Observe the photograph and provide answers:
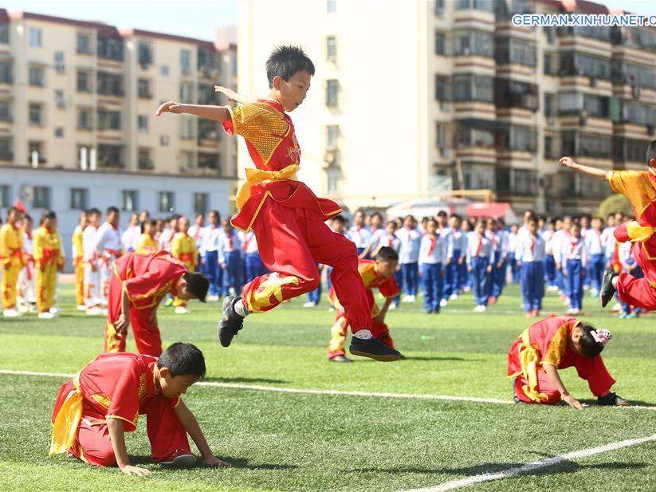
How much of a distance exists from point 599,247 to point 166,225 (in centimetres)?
1165

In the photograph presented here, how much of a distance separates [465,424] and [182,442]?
252 cm

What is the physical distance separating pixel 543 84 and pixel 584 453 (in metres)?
62.5

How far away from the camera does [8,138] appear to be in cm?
6932

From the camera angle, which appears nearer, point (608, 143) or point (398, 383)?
point (398, 383)

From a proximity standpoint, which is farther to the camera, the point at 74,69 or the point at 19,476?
the point at 74,69

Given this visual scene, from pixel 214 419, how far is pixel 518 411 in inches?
102

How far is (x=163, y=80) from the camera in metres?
74.9

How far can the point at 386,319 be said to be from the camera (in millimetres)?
22137

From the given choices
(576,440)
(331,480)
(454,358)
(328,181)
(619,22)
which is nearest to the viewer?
(331,480)

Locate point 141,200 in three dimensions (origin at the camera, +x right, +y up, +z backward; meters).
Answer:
(-8.91, 2.17, -53.94)

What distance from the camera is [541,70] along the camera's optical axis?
223ft

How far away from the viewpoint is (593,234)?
2737cm

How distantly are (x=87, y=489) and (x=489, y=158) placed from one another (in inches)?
2315

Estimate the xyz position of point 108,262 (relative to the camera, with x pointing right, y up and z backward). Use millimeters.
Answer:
(-4675, -356, -24001)

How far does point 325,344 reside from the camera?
1666 cm

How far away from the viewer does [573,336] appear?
9.70 metres

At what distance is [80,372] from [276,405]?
273 cm

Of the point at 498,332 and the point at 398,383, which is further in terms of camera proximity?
the point at 498,332

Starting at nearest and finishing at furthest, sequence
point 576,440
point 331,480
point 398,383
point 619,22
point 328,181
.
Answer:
point 331,480
point 576,440
point 398,383
point 619,22
point 328,181

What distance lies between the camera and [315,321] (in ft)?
70.6

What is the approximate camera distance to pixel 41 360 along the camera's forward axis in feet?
47.0

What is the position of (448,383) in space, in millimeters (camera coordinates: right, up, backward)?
(1244, -1425, -11660)
